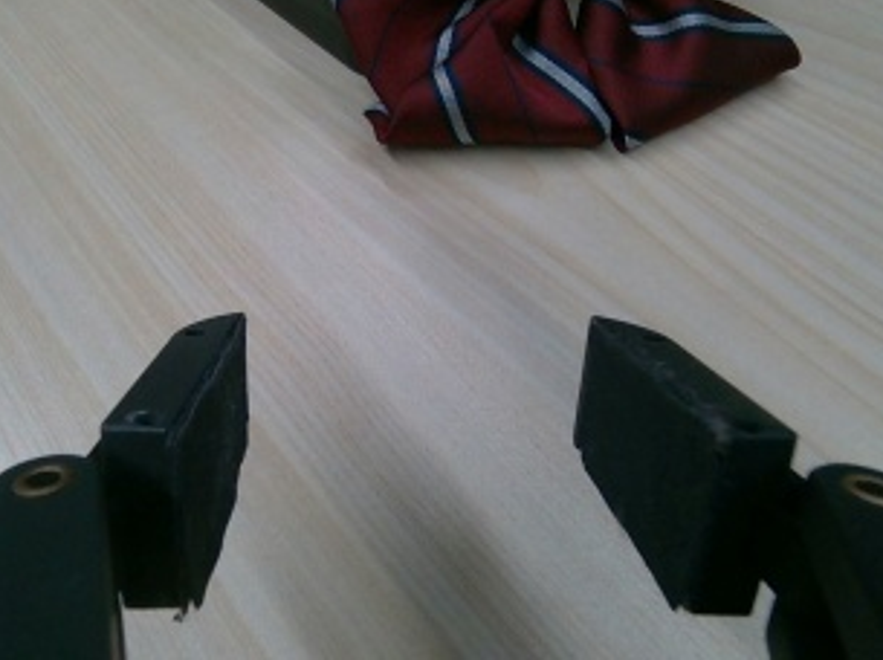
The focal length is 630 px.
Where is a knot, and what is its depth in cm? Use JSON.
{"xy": [490, 70], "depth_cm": 17.6}
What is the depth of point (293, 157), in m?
0.196
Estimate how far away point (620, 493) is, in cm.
8.8
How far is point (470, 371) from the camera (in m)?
0.159
